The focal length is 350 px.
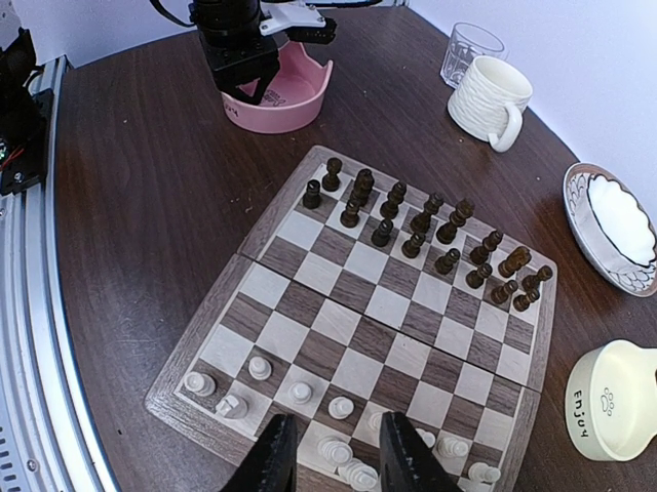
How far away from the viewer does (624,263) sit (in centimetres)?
30.7

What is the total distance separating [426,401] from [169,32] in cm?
66.9

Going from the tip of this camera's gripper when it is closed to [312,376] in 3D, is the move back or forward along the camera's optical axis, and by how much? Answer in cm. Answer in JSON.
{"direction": "forward", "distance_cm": 14.4}

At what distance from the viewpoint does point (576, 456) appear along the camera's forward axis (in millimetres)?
242

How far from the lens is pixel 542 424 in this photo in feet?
0.845

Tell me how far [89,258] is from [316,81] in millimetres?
328

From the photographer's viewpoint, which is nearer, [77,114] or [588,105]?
[77,114]

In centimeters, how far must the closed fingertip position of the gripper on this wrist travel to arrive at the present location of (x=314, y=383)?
14.9

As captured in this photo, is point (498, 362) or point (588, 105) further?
point (588, 105)

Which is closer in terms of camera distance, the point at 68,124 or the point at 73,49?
the point at 68,124

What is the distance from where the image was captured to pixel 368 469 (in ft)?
0.666

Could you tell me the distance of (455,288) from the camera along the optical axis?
28.6 centimetres

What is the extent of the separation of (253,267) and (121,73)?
39.9cm

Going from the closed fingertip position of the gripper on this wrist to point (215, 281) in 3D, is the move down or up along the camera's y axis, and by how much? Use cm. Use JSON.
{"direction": "up", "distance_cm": 2.2}

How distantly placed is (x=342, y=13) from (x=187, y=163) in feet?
1.501

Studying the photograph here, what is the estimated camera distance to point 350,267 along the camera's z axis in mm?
282

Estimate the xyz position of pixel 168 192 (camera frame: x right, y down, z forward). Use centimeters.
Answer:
(-16.6, -5.1, 32.2)

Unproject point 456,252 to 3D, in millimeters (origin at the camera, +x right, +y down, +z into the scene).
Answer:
(100, 8, 273)

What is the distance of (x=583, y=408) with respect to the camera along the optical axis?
0.241 meters

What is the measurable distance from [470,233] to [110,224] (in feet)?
1.157

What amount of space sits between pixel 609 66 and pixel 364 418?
575mm

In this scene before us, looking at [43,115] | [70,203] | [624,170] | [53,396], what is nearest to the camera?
[53,396]

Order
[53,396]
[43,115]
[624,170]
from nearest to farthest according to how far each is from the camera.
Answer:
[53,396]
[43,115]
[624,170]

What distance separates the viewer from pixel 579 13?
1.196 ft

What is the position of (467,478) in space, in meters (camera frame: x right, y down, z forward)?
(0.101, 0.177, 0.208)

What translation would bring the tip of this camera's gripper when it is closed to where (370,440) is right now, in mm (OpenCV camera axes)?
(24, 84, 126)

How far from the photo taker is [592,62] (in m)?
0.386
